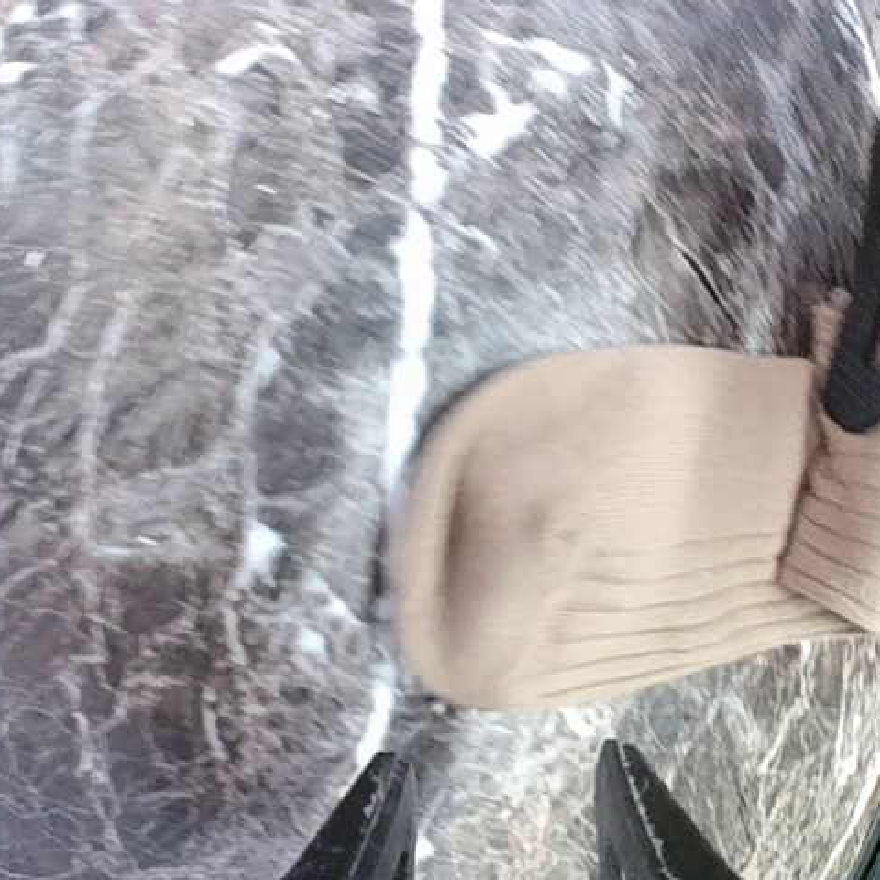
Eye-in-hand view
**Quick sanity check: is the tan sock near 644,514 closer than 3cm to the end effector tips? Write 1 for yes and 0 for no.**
0

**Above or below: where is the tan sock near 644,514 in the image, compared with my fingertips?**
above

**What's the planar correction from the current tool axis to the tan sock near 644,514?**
right 2.8cm / up 2.3cm

